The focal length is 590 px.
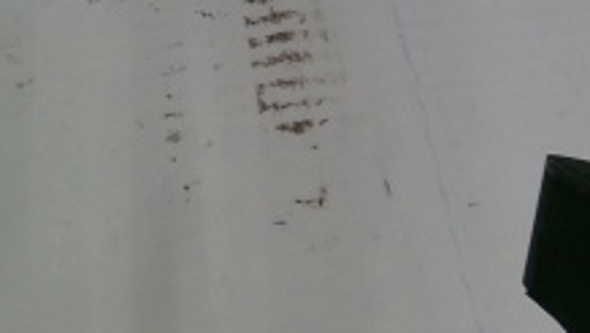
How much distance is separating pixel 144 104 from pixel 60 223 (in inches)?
2.45

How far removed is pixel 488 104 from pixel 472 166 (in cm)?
3.4

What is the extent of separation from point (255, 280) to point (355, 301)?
42 millimetres

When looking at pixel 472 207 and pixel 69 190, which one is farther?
pixel 472 207

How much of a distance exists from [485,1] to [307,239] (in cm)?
16.1

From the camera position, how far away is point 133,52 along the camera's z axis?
0.834 ft

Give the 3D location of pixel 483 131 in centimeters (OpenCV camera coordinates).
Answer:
(8.5, -1.7, 29.1)

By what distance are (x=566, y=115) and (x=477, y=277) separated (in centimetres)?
9.8

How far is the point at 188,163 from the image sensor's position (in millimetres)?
246

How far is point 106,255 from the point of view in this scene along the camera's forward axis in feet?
0.739

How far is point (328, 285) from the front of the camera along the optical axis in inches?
9.73

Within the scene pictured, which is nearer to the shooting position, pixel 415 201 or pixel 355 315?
pixel 355 315

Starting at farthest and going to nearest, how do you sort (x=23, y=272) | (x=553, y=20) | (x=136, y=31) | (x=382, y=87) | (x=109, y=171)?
(x=553, y=20)
(x=382, y=87)
(x=136, y=31)
(x=109, y=171)
(x=23, y=272)

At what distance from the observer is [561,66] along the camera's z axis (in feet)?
1.036

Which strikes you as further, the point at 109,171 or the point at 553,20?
the point at 553,20

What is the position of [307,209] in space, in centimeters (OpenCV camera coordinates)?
(0.4, 1.8, 25.5)

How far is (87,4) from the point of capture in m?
0.255

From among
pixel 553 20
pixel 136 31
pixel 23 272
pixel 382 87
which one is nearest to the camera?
pixel 23 272

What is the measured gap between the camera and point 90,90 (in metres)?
0.243

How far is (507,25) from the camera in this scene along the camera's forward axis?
0.315m

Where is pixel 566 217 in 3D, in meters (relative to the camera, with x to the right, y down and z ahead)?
(0.040, 0.007, 0.095)

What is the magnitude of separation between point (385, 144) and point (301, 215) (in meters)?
0.053

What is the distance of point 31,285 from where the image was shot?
0.702 feet
